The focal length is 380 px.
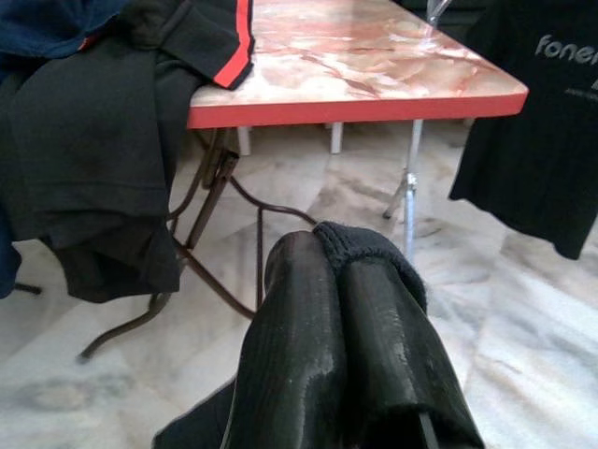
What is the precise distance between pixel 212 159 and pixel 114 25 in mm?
350

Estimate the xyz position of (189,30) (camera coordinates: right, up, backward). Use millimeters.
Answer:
(-95, 160, -312)

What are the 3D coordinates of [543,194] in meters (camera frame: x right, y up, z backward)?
(0.573, 0.069, -0.897)

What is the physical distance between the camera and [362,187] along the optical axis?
4.860ft

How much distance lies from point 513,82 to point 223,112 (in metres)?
0.238

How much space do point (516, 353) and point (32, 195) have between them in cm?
103.0

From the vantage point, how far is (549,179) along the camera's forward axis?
0.871m

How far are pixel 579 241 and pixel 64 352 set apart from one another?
1264 mm

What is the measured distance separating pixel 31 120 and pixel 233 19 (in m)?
0.208

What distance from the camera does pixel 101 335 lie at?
90.1 centimetres

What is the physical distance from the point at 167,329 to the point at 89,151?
2.655ft

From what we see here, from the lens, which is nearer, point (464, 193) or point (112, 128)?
point (112, 128)

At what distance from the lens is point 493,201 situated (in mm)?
1019

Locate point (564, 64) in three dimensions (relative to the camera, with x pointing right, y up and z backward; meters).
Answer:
(0.537, 0.326, -0.771)

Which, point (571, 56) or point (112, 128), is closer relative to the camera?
point (112, 128)

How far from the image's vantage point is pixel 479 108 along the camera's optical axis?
1.000 feet

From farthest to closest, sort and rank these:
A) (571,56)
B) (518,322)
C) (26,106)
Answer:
(518,322) > (571,56) > (26,106)

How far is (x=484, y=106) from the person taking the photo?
0.303 m

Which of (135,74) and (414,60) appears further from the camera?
(414,60)

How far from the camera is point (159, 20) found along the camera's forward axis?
29.9cm

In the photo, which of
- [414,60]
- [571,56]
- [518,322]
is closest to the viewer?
[414,60]

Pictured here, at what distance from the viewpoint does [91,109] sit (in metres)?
0.267

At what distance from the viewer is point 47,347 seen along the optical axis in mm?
943
